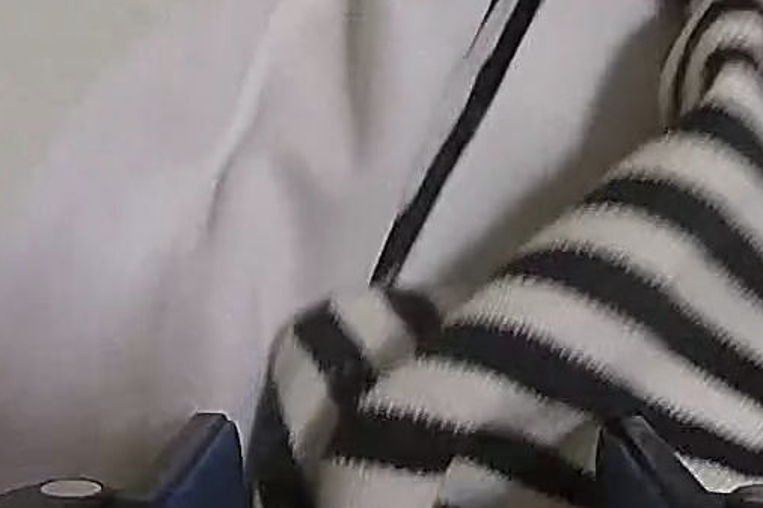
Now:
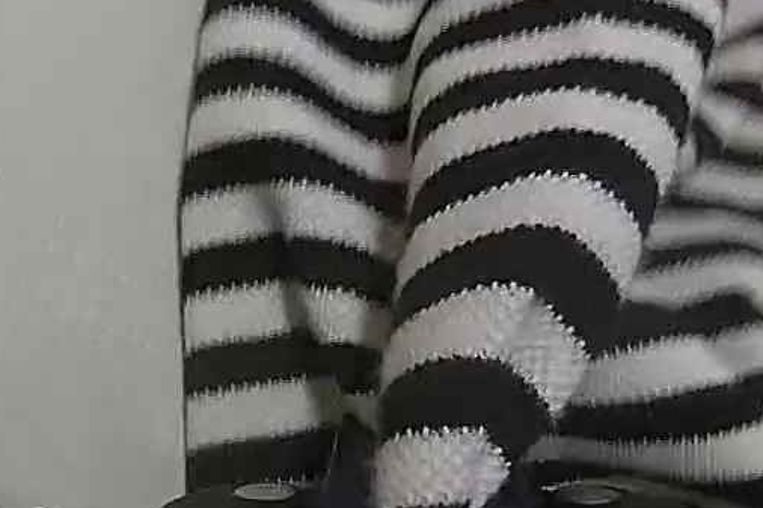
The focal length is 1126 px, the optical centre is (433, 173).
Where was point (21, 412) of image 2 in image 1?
out of view
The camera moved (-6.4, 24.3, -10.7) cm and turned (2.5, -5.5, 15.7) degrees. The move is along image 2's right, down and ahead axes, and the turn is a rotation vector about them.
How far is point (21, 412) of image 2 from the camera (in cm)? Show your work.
Match in image 1: out of view, so can't triangulate
Estimated depth ≈ 17.2 cm
